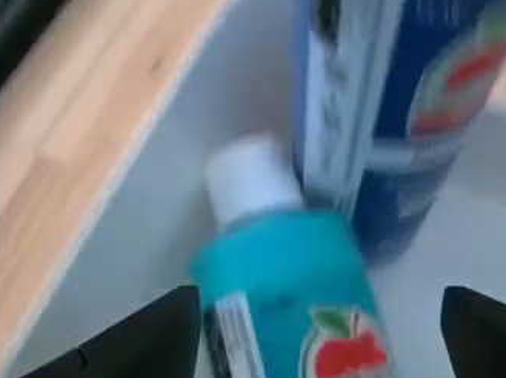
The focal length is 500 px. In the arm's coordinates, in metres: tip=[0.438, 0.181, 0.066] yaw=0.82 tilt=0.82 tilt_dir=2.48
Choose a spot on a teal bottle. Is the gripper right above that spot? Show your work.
Teal bottle: at (314, 368)
Going straight down, the gripper lands at: (326, 322)
Error right in the image ~ -0.003 m
Error up in the image ~ -0.010 m
Image right, in the arm's axes = (cos(yaw), sin(yaw)) = (cos(0.82), sin(0.82)) = (0.682, 0.731)
Image up, in the arm's axes = (-sin(yaw), cos(yaw)) = (-0.731, 0.682)
Move = error right * image right + error up * image up = -0.003 * (0.682, 0.731) + (-0.010) * (-0.731, 0.682) = (0.005, -0.009) m
Target = tip + move = (0.438, 0.181) + (0.005, -0.009) = (0.443, 0.172) m
Length of the move = sqrt(0.005**2 + (-0.009)**2) = 0.010 m
Lined up (within 0.02 m)? 0.010 < 0.02, so yes
